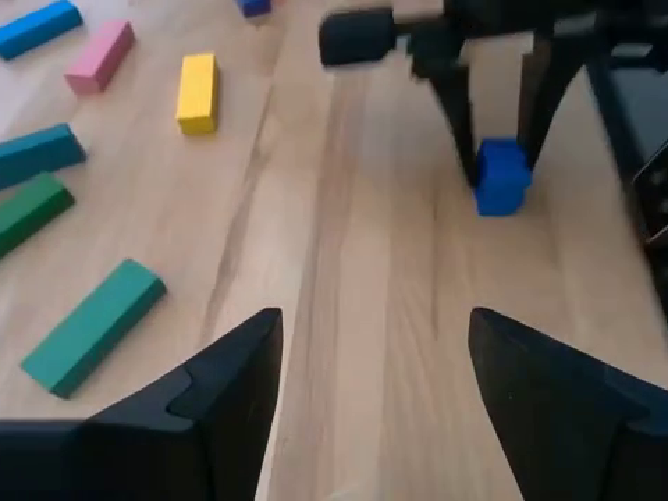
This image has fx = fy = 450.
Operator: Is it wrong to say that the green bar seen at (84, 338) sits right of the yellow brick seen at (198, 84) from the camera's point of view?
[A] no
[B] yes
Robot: [B] yes
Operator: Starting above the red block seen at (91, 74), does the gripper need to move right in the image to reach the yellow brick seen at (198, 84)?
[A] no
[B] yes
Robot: [B] yes
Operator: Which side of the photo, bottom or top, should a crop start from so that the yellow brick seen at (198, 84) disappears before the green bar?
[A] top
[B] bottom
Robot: [A] top
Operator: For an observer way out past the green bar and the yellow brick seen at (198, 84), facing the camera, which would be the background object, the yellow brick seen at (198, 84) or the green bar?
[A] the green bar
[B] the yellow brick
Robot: [A] the green bar
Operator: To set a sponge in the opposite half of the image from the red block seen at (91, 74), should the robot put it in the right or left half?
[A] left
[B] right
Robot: [B] right
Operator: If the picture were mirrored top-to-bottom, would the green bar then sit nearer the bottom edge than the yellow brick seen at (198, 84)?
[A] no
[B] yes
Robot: [A] no
